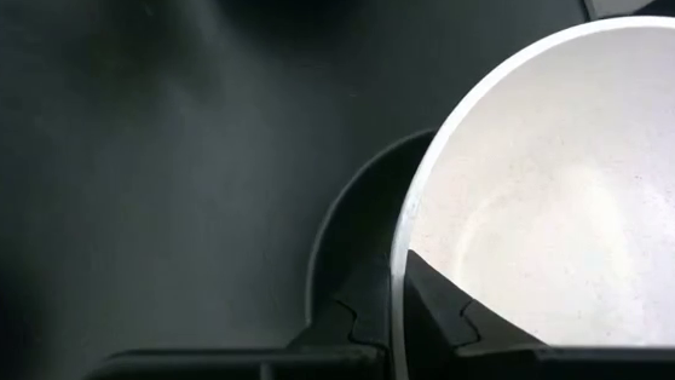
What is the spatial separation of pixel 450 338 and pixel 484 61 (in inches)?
10.26

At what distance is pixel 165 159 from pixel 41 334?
12.2 cm

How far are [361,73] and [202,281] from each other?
0.169 meters

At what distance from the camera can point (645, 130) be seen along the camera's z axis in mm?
130

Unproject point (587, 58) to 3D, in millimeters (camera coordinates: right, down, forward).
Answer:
(75, -40, 115)

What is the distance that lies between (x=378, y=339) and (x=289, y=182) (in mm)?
198

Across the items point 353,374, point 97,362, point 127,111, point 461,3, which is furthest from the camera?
point 461,3

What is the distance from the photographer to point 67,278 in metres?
0.234

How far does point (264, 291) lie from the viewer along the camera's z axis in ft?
0.792

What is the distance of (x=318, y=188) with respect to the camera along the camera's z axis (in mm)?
254

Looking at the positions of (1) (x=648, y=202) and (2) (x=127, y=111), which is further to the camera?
(2) (x=127, y=111)

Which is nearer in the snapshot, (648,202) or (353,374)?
(353,374)

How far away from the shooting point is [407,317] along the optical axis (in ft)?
0.278

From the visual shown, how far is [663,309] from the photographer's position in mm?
135

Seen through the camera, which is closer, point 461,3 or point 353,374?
point 353,374

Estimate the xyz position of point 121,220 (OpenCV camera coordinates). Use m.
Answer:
(-0.131, 0.019, 0.241)

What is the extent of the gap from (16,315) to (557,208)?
287mm

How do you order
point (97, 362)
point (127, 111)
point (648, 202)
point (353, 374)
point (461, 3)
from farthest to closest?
point (461, 3) > point (127, 111) > point (97, 362) > point (648, 202) > point (353, 374)

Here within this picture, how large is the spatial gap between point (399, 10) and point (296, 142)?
0.394 feet

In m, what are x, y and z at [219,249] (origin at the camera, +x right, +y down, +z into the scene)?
(-0.072, 0.037, 0.243)

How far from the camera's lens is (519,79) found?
0.114 metres

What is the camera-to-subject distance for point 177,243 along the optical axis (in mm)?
242

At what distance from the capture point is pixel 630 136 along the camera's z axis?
0.432 feet
